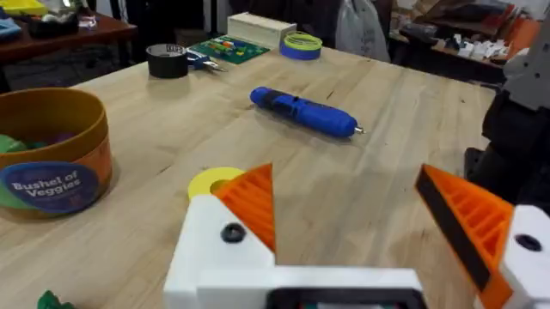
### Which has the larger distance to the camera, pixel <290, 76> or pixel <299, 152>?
pixel <290, 76>

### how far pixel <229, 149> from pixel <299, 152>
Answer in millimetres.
111 millimeters

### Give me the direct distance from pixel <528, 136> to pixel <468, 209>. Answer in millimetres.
240 millimeters

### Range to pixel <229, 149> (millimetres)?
487 millimeters

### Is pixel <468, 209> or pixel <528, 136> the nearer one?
pixel <468, 209>

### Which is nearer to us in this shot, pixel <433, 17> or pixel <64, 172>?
pixel <64, 172>

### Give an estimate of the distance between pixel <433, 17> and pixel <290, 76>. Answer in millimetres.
1488 millimeters

